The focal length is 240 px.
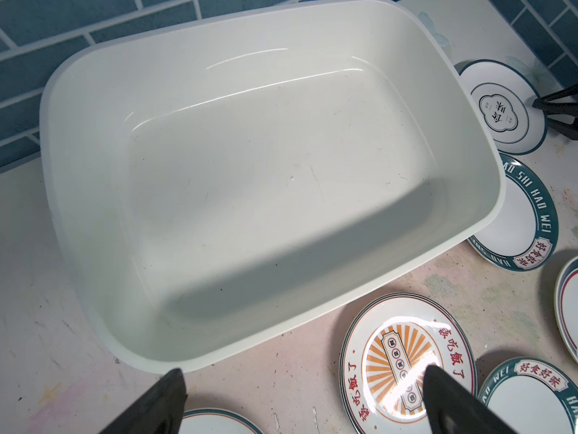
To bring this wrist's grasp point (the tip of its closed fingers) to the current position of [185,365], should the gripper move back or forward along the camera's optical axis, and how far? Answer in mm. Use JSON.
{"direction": "forward", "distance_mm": 105}

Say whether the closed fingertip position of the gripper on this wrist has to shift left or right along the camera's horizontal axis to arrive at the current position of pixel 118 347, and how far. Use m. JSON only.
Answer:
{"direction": "left", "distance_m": 0.141}

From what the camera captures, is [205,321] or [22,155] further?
[22,155]

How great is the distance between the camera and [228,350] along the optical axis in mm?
201

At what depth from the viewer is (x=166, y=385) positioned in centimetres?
8.1

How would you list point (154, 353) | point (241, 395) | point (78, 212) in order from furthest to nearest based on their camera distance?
1. point (241, 395)
2. point (78, 212)
3. point (154, 353)

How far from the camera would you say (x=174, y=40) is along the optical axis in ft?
0.983

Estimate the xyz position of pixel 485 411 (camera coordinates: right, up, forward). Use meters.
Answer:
(0.056, -0.052, 0.062)

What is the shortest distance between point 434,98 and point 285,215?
258 mm

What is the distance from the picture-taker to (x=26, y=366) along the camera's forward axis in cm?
26.3

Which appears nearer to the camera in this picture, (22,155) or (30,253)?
(30,253)

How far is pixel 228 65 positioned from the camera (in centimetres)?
34.4

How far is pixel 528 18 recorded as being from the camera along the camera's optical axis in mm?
537

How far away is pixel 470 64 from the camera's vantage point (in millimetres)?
438

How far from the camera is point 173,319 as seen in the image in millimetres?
277

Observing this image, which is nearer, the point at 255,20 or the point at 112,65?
the point at 112,65

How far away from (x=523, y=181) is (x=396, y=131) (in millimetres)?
228

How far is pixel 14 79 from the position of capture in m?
0.286

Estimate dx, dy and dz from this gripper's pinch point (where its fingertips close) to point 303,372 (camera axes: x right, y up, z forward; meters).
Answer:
(0.013, -0.118, 0.192)

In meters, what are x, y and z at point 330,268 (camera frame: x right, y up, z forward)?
(0.055, -0.065, 0.315)

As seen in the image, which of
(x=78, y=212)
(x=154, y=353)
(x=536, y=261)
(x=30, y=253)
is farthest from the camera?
(x=536, y=261)

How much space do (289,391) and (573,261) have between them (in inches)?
18.22

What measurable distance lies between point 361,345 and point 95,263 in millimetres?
297

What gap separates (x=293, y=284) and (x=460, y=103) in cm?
30.5

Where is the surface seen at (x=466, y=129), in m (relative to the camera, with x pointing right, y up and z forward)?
(0.231, 0.105, 0.311)

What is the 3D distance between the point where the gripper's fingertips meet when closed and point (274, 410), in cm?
23.4

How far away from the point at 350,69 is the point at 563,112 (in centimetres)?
35.4
